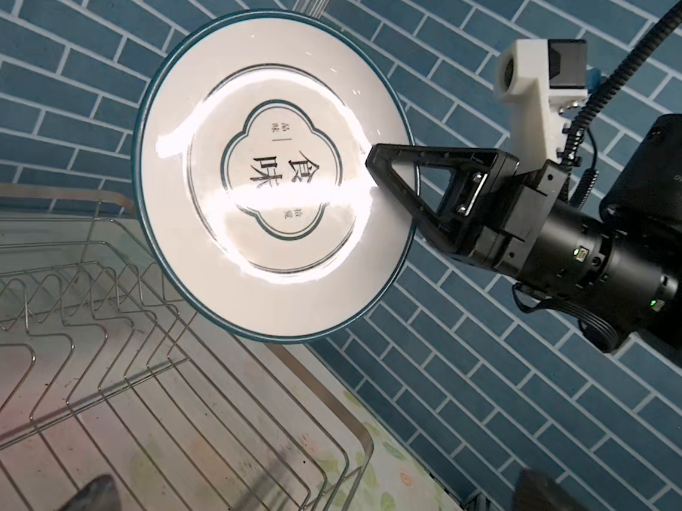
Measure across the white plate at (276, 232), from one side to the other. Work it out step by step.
True size ~ 13.9 cm
Edges: (132, 179), (369, 174)
Size in the image = sqrt((369 - 132)**2 + (179 - 174)**2) = 237 px
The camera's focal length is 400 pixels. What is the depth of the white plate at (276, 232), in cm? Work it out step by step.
Depth = focal length * true size / size in the image = 400 * 13.9 / 237 = 23.5 cm
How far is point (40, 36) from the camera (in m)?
0.461
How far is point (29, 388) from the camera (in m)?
0.354
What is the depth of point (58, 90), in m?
0.512
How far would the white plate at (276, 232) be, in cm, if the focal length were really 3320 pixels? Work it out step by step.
Depth = focal length * true size / size in the image = 3320 * 13.9 / 237 = 194.7 cm
